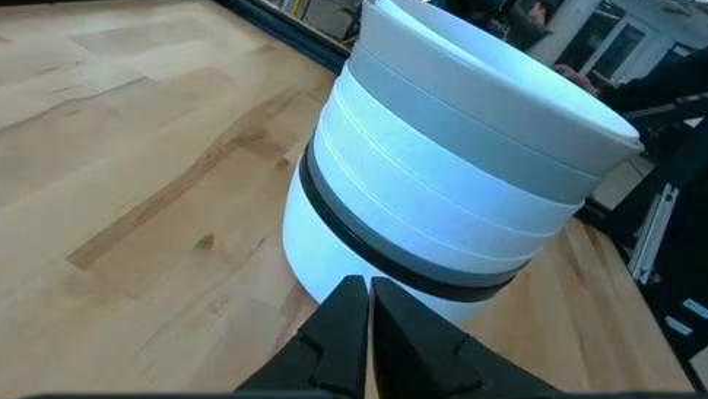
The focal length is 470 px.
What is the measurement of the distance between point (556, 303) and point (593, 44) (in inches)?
145.54

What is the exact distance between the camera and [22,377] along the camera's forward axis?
0.158 metres

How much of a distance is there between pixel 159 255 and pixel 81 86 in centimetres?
14.6

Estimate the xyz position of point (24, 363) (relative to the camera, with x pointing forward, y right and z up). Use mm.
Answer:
(162, -120, -60)

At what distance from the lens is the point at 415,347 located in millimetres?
70

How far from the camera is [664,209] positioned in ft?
2.098

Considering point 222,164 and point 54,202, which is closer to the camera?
point 54,202

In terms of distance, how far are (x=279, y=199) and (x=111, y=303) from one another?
0.129 metres

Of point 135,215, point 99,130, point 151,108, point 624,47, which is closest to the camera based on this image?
point 135,215

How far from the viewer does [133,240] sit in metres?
0.226

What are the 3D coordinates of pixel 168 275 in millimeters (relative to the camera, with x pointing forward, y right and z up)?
(220, -89, -36)

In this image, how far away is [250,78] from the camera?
1.367 ft

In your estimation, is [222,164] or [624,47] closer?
[222,164]

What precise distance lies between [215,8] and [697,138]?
0.628 metres

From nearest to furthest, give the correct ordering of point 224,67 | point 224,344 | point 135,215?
point 224,344
point 135,215
point 224,67

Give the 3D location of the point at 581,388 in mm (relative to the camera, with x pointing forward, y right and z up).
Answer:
(309, 147, -122)

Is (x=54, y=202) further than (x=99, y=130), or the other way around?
(x=99, y=130)

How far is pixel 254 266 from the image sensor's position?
0.822 ft

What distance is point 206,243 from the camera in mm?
247

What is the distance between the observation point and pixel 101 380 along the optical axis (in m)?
0.171

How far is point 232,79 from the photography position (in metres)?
0.400

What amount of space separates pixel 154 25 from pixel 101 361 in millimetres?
325

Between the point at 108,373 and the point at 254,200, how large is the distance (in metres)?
0.139
